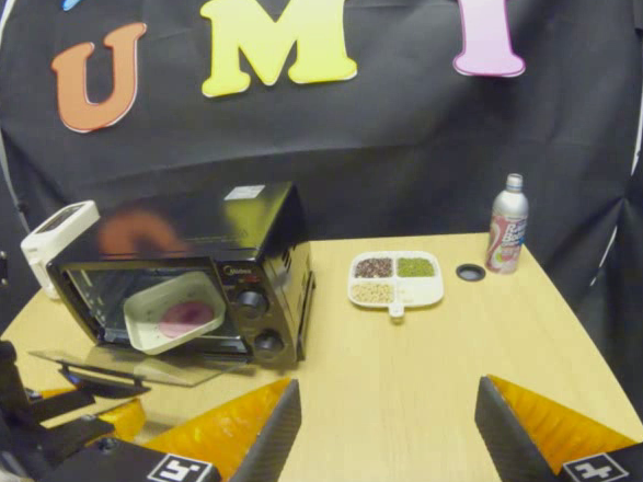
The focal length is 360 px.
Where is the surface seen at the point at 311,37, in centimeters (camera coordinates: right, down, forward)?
(-4.3, -50.5, 65.2)

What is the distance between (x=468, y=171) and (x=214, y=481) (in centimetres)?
80.7

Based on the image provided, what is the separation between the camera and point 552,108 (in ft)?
2.080

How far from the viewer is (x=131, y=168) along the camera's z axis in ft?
2.649

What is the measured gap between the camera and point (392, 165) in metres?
0.762

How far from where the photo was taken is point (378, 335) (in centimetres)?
47.3

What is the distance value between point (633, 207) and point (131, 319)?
3.739 feet

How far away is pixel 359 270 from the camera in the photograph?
609 mm

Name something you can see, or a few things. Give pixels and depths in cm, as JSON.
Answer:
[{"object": "bottle", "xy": [507, 224], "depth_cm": 51.8}]

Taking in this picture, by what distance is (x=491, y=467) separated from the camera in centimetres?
25.3

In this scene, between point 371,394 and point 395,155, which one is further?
point 395,155

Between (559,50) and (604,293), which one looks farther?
(604,293)

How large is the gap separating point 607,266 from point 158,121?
51.40 inches

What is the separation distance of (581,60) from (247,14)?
79.8 cm

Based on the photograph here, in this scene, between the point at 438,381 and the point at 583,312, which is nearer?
the point at 438,381

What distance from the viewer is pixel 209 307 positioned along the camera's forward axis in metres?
0.462

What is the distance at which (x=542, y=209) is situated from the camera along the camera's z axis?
755 millimetres

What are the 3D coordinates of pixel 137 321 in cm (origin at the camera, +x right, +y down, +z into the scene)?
(-27.5, 12.8, 45.1)
